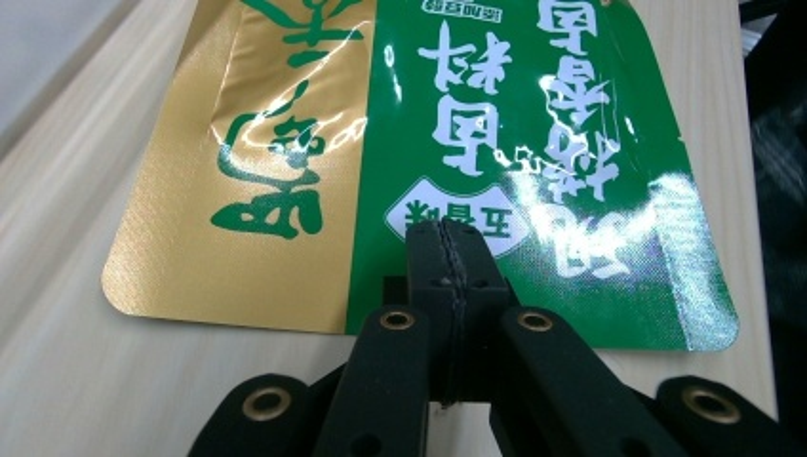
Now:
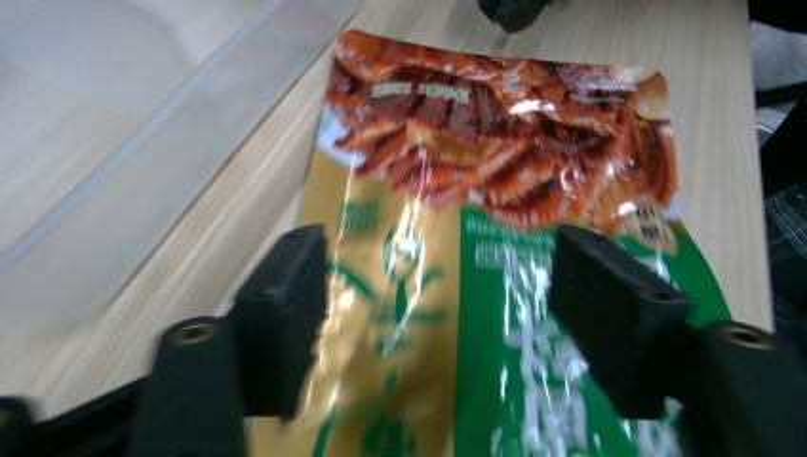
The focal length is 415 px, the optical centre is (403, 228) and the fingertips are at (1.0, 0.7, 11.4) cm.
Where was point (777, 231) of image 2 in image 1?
[759, 164]
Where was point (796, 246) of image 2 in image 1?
[779, 181]
